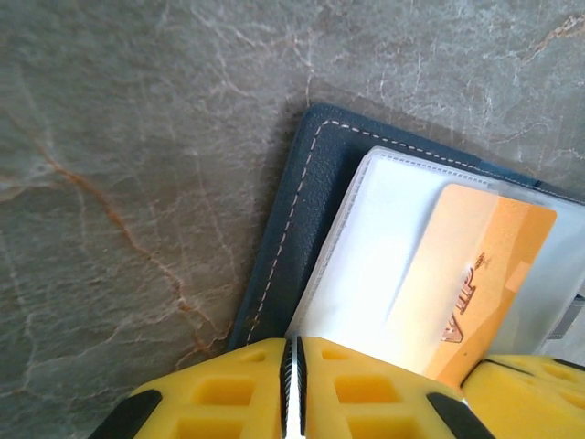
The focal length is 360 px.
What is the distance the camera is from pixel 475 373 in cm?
13.2

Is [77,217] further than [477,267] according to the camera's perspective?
No

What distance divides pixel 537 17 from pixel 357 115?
66 mm

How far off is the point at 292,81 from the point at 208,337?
6.0cm

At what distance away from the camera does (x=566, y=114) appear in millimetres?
125

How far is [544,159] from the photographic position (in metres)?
0.13

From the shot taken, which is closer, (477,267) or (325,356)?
(325,356)

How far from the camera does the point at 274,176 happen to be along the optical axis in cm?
7.6

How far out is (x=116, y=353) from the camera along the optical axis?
0.07 m

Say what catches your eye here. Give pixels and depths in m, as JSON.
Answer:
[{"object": "orange card", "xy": [475, 275], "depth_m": 0.115}]

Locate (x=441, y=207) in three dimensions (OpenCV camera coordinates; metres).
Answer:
(0.041, -0.004, 0.096)

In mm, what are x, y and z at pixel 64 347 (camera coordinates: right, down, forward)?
(-42, 24, 68)

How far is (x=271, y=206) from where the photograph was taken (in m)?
0.08

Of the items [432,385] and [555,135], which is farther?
[555,135]

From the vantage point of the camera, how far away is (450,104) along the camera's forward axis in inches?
3.70

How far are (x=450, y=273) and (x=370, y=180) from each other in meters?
0.05

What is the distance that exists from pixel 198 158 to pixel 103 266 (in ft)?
0.09

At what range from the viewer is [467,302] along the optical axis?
118 mm
